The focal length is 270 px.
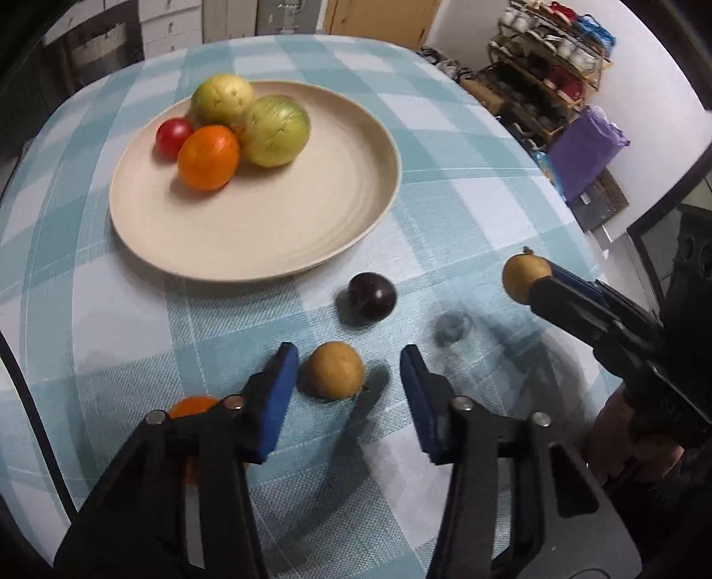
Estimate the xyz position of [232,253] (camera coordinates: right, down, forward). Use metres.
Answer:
(-0.071, -0.016, 0.154)

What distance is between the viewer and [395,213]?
0.662ft

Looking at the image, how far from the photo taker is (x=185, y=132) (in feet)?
0.535

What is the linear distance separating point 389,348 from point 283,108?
168mm

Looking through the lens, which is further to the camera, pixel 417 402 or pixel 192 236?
pixel 192 236

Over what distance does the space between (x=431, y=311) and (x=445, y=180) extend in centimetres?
13.6

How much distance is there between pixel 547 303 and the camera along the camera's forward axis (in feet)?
0.377

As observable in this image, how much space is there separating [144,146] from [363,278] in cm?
20.8

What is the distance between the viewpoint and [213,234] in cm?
15.9

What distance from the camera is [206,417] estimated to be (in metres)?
0.067

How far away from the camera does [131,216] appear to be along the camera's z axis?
0.135 m

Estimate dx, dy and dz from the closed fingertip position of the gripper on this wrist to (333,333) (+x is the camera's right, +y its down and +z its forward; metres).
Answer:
(-0.009, -0.004, 0.022)

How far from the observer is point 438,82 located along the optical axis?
367 millimetres

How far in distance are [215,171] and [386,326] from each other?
0.145 meters

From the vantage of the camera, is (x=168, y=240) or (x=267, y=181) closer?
(x=168, y=240)

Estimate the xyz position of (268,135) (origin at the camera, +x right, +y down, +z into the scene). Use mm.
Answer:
(-53, -93, 154)

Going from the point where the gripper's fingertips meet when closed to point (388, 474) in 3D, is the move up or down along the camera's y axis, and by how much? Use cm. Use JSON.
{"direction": "down", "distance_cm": 7.4}

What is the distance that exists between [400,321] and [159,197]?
19.2 cm

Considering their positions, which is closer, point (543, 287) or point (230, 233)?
point (543, 287)

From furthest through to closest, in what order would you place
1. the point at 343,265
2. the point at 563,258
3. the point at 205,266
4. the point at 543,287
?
the point at 563,258
the point at 343,265
the point at 205,266
the point at 543,287

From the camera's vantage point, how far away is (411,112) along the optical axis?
11.17 inches

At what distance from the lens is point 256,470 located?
11.1cm

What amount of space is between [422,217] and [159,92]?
0.358m

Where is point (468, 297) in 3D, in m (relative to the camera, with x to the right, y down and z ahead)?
(0.085, 0.013, 0.184)

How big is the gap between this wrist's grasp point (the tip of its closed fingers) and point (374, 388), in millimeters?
33

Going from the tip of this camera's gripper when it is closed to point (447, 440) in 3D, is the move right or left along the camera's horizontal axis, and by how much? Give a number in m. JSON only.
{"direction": "right", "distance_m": 0.029}

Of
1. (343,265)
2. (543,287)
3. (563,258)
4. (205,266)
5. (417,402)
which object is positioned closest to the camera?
(417,402)
